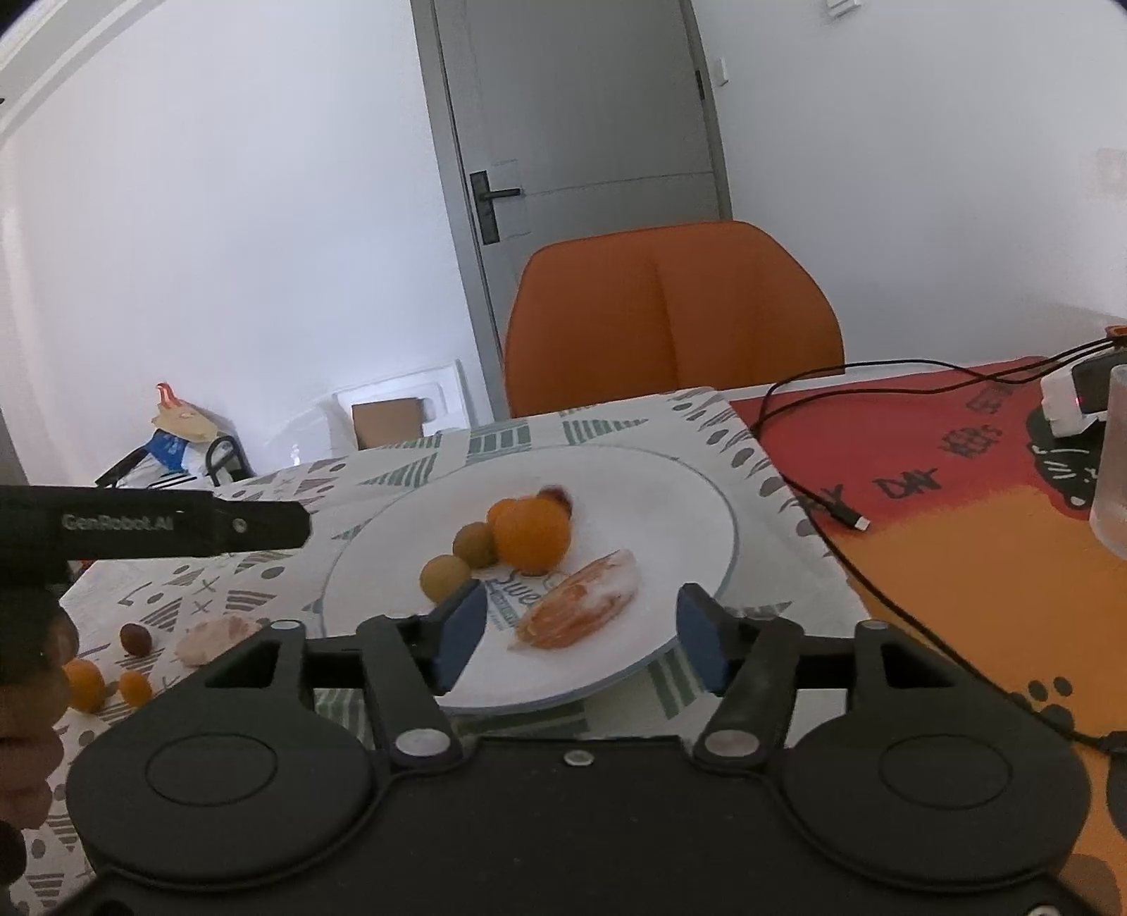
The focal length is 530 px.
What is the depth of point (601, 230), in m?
1.539
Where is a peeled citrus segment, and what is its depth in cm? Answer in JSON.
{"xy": [582, 610], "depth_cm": 22.9}
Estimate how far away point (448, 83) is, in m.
1.291
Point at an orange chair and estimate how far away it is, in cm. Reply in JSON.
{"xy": [670, 318], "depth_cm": 74.6}
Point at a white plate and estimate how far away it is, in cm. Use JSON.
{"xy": [670, 508], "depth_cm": 27.9}
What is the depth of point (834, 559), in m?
0.228
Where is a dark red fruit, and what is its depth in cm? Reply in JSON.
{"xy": [558, 497], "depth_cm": 30.5}
